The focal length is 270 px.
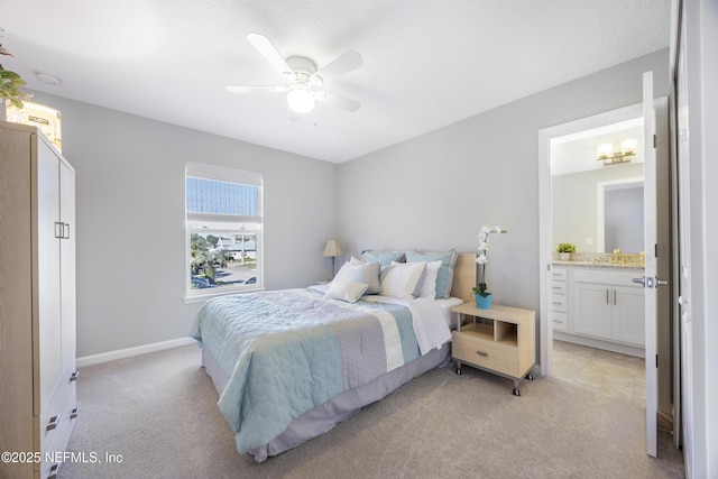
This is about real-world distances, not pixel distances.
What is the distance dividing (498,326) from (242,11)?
2968 millimetres

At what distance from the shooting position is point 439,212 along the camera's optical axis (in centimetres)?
337

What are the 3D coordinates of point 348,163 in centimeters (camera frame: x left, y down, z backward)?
(18, -131, -471)

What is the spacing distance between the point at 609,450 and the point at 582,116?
244 cm

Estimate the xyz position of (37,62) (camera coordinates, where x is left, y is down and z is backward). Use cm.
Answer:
(248, -137, -212)

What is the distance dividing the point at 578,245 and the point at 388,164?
2975mm

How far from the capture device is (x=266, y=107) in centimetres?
283

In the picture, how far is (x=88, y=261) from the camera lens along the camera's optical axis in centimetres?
279

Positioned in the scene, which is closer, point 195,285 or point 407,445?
point 407,445

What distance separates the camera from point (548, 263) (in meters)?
2.52

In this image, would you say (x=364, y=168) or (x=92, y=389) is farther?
(x=364, y=168)

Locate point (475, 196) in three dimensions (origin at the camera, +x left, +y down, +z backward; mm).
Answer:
(-1282, -471, -3033)

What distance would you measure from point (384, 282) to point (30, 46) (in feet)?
10.9

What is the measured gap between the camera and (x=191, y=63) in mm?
2131

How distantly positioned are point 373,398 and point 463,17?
8.64ft

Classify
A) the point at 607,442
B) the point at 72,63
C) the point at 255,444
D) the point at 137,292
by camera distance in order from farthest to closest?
the point at 137,292, the point at 72,63, the point at 607,442, the point at 255,444

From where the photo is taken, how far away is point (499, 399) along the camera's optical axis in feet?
7.01

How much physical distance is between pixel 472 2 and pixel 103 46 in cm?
249

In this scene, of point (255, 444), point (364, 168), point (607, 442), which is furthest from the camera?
point (364, 168)

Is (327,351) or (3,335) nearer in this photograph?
(3,335)

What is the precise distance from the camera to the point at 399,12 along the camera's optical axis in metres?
1.66

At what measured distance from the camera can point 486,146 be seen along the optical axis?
2947 millimetres

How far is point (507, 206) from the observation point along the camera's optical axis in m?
2.78
